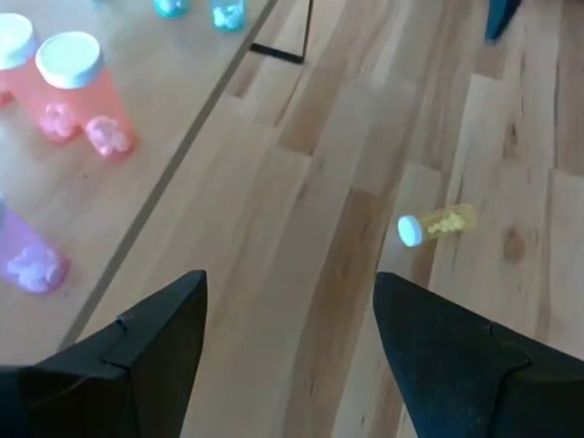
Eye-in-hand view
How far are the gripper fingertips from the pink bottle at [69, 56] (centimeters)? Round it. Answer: Approx. 13 cm.
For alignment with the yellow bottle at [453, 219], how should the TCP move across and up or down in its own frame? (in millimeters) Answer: Right 161 mm / down 64 mm.
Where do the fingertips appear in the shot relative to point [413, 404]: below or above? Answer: Above.
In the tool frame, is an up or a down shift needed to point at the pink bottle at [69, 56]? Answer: Up.
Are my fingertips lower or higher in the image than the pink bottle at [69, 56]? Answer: Lower.
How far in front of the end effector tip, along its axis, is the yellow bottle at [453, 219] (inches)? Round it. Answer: Approx. 9 in.
